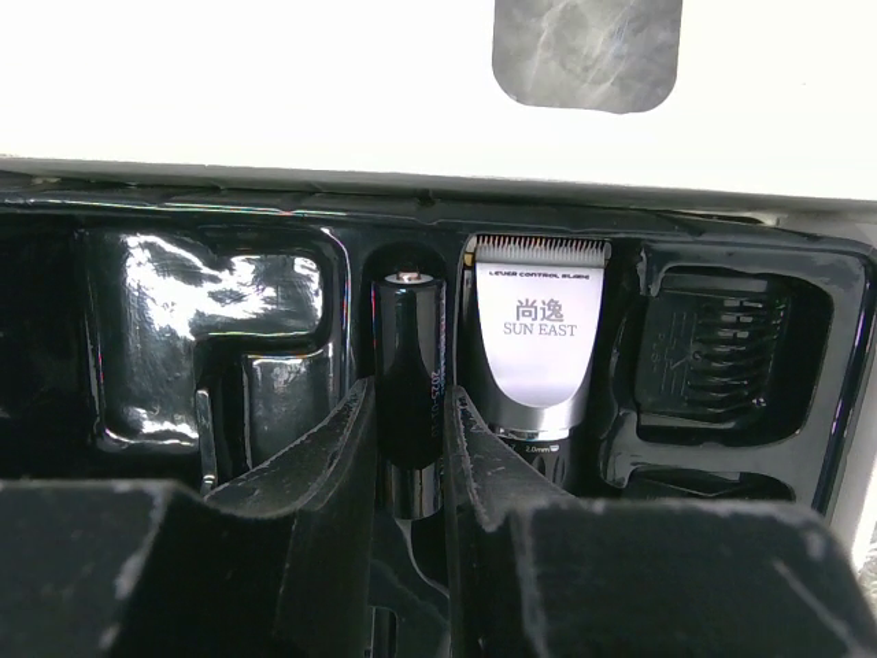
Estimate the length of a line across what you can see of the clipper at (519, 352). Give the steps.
Real span ~ 3.5 cm
Endpoints: (472, 345), (590, 363)
Span in pixels = sqrt((590 - 472)**2 + (363 - 345)**2) = 119 px
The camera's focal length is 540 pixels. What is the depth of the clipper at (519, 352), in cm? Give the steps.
Distance from the camera = focal length * real span / span in pixels = 540 * 3.5 / 119 = 15.9 cm
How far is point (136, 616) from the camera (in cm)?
3.2
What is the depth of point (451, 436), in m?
0.105
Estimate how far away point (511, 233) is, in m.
0.142
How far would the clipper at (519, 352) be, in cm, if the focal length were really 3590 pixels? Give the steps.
Distance from the camera = focal length * real span / span in pixels = 3590 * 3.5 / 119 = 105.6 cm
